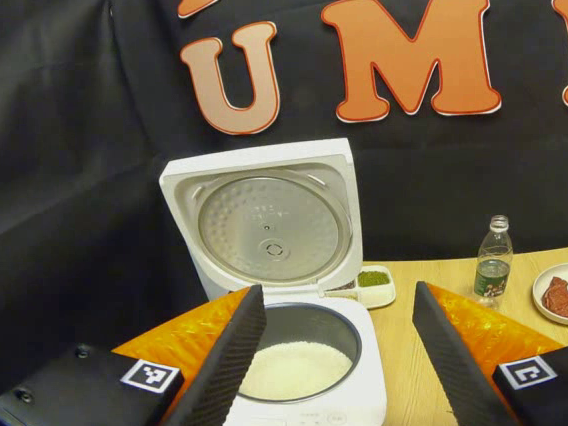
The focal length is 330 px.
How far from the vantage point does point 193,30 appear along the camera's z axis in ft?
2.316

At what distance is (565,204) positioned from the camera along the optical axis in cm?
50.3

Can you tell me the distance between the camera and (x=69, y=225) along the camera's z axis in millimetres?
694

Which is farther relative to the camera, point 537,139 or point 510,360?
point 537,139

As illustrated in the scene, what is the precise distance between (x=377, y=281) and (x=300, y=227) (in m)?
0.357

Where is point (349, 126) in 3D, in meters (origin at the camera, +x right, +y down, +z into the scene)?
(0.139, -0.211, 0.652)

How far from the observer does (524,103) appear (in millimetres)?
463

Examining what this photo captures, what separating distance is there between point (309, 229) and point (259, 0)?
24.16 inches

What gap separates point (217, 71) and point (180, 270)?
2.553 ft

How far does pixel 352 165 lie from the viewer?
12.53 inches

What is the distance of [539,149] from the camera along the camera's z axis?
489 millimetres

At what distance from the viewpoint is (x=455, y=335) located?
98 millimetres

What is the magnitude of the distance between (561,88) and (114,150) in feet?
3.753

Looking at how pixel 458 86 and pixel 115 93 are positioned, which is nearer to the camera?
pixel 458 86

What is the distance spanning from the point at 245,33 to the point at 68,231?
71.4 cm

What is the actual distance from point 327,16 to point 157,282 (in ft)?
3.302

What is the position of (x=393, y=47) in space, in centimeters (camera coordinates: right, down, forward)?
(20.6, -36.1, 51.3)

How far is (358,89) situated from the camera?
59.4cm

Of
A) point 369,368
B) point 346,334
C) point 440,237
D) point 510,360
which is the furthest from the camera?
point 440,237

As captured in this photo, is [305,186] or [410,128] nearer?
[305,186]

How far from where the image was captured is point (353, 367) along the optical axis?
31.1 centimetres

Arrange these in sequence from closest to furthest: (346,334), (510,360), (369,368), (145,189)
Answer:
(510,360) < (369,368) < (346,334) < (145,189)

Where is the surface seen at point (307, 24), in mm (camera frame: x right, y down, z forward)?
(37, -452, 569)
